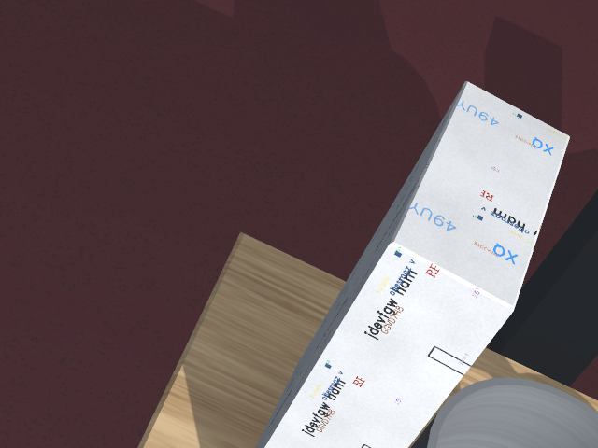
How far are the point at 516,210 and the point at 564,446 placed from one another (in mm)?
113

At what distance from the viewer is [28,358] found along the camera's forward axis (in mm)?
1582

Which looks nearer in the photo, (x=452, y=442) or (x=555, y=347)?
(x=452, y=442)

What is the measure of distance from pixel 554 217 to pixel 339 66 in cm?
47.5

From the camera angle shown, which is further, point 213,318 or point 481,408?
point 213,318

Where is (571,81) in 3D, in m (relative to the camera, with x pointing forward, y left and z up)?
(2.450, -0.551, 0.288)

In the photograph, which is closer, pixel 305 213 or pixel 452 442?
pixel 452 442

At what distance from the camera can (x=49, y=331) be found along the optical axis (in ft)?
5.32

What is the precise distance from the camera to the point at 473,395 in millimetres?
409

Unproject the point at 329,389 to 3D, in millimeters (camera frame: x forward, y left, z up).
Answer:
(381, -10, -52)

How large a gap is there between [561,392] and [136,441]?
47.07 inches

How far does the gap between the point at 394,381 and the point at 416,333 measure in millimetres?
23

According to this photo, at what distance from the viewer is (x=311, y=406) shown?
1.277ft

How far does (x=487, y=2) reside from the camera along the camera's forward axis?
253.8 cm

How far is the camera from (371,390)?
1.229ft

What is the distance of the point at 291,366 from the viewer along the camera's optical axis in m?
0.51

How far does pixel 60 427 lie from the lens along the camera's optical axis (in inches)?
60.30

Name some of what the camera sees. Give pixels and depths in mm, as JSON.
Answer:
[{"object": "box", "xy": [426, 283], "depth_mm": 339}]
